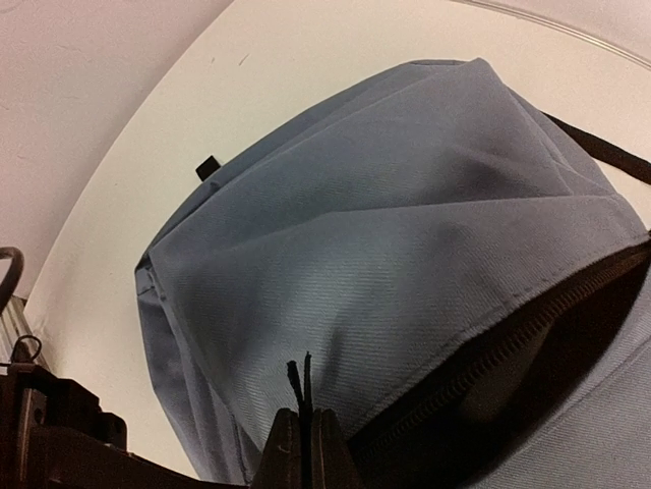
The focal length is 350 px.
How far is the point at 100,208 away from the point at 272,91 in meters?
0.29

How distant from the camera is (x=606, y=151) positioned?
243 millimetres

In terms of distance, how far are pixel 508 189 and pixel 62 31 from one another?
56.2 cm

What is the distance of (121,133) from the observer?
0.48 m

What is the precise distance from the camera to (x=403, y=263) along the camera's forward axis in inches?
4.45

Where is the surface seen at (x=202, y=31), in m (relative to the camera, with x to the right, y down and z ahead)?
(-0.208, -0.386, 0.530)

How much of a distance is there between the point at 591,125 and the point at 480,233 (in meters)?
0.28

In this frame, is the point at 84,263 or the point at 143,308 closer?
the point at 143,308

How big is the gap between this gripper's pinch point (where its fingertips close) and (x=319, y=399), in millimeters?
12

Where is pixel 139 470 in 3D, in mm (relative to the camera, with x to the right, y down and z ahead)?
(-59, 75, 90)

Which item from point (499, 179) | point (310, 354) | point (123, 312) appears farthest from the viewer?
point (123, 312)

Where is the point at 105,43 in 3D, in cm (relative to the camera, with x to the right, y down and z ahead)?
(-32.3, -30.6, 40.3)

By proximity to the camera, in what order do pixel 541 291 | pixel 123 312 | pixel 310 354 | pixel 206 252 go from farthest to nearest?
pixel 123 312 → pixel 206 252 → pixel 310 354 → pixel 541 291

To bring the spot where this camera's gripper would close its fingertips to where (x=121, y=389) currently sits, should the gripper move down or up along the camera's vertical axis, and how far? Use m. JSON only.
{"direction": "down", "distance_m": 0.110}

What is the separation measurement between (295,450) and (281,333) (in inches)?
2.23

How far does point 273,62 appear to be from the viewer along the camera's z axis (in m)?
0.42

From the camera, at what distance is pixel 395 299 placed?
10.9cm

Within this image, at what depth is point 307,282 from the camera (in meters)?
0.13

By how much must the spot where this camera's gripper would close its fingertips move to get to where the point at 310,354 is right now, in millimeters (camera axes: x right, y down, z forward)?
(-5, -15, 21)

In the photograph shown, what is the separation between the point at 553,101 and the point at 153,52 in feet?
1.89

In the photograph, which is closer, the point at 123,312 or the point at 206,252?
the point at 206,252

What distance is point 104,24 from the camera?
0.39m

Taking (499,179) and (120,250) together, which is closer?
(499,179)

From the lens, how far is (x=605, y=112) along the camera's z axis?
25.3cm

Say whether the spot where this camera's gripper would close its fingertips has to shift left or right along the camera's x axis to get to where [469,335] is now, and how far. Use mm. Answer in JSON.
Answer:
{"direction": "right", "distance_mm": 41}

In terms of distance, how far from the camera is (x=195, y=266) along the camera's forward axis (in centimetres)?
17.0

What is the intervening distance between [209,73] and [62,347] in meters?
0.44
